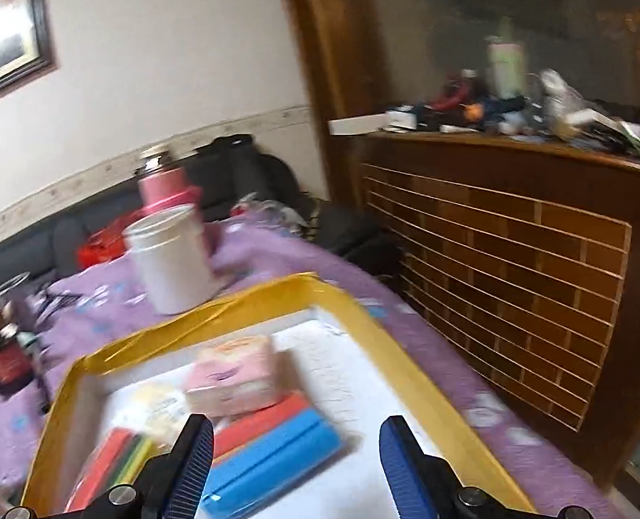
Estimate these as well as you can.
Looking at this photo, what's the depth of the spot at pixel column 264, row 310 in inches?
12.2
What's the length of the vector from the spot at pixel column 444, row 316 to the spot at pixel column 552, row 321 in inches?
15.6
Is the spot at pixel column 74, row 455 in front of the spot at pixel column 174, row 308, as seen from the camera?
yep
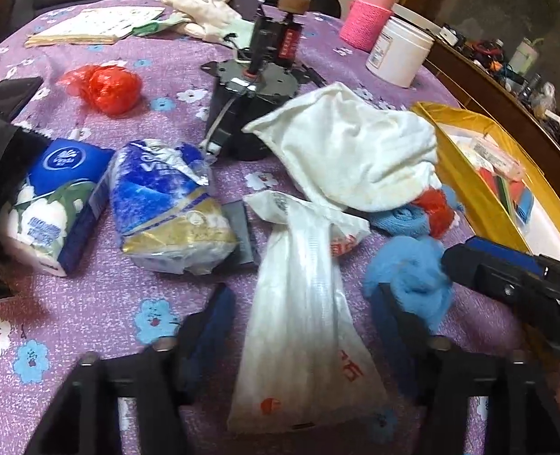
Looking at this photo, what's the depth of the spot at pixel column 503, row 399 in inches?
1.8
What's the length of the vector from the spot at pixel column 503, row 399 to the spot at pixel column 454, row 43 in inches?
51.6
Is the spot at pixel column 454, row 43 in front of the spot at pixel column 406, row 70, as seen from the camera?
nope
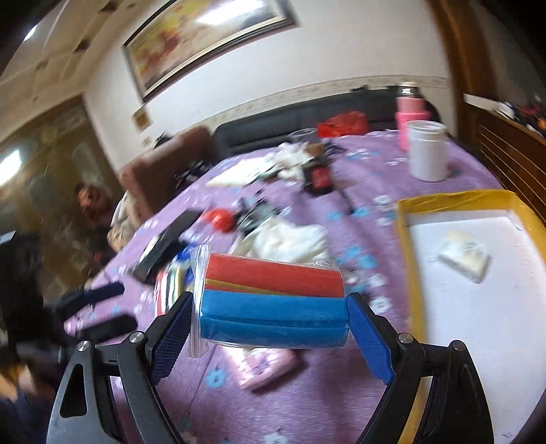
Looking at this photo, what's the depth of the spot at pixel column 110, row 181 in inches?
100.4
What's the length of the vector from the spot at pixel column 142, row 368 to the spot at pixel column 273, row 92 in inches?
74.7
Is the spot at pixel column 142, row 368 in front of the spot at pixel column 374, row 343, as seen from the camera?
yep
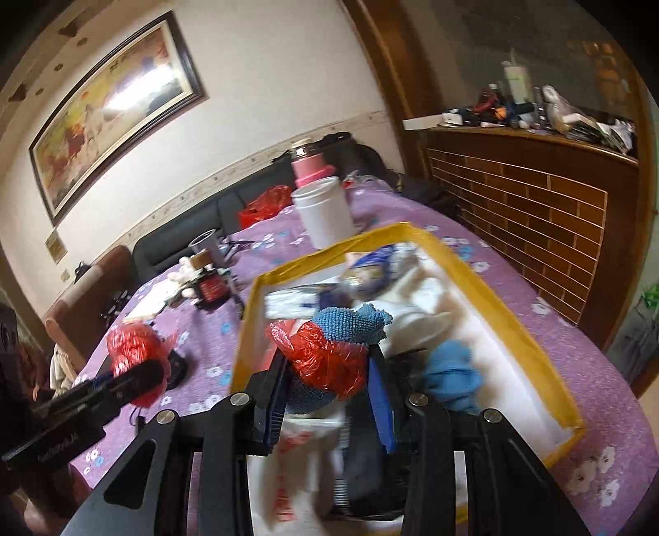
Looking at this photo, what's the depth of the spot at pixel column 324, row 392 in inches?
4.1
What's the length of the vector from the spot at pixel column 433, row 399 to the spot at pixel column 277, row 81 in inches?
75.0
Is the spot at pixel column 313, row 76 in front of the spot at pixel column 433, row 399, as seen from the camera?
nope
